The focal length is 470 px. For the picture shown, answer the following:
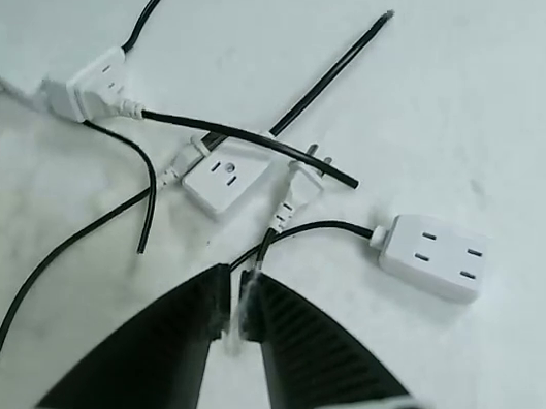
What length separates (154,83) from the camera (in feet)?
0.94

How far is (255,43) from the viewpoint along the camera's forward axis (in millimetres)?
289

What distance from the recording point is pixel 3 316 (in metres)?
0.24

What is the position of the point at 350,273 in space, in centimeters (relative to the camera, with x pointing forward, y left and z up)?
(24.2, -4.0, -3.5)

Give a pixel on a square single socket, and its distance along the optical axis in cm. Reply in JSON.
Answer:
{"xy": [225, 178], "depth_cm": 23.9}

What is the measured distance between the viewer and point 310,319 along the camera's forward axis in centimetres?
11.1

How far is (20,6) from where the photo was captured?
1.035ft

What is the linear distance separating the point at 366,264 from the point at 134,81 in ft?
0.58

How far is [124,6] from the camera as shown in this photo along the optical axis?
0.31 meters

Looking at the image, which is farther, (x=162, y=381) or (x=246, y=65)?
(x=246, y=65)

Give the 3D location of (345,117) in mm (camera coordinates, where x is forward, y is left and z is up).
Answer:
(271, -41, 50)

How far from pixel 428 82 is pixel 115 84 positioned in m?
0.18

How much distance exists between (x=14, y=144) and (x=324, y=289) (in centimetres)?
20.3

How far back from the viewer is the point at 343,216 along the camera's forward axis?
0.824ft

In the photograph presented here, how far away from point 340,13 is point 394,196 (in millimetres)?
122

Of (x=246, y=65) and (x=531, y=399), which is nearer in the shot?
(x=531, y=399)

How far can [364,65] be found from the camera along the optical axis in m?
0.28

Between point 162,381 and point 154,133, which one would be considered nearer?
point 162,381
